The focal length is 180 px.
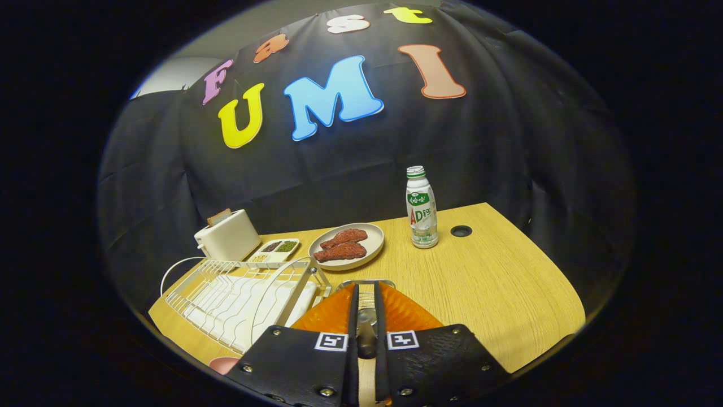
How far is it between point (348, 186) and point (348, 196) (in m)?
0.04

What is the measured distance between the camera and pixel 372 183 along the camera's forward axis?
0.57 meters

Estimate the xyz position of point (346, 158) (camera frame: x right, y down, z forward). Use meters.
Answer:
(-0.064, -0.187, 0.552)

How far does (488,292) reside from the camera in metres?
0.21

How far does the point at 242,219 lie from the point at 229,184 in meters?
0.30

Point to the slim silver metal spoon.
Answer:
(366, 316)

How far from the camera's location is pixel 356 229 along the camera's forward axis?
0.52 m

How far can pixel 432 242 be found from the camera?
1.225 ft

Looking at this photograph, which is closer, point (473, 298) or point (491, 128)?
point (473, 298)

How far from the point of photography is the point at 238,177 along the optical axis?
65.7 centimetres

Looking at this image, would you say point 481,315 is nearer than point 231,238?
Yes

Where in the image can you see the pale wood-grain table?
(497, 293)

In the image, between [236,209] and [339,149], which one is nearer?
[339,149]

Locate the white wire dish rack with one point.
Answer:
(242, 293)

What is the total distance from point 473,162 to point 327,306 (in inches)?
22.74

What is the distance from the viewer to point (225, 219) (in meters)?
0.47

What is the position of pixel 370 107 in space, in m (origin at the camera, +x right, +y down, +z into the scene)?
(0.009, -0.355, 0.471)

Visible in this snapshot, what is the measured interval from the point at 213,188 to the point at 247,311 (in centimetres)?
79.7

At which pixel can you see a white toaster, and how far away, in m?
[227, 241], 0.452 m

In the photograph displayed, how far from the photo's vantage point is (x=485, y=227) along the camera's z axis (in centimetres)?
39.1

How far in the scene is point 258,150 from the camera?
1.969 feet

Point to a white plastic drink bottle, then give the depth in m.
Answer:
[422,209], 0.344 m
